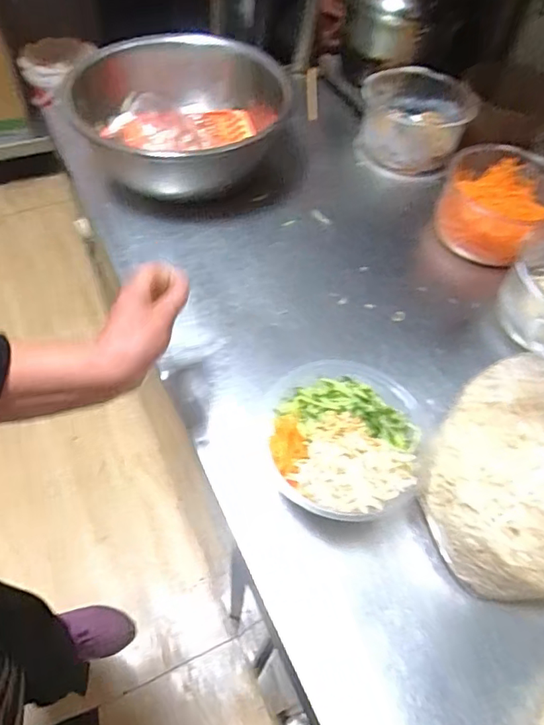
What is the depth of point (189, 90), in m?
0.77
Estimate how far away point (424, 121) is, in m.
0.86
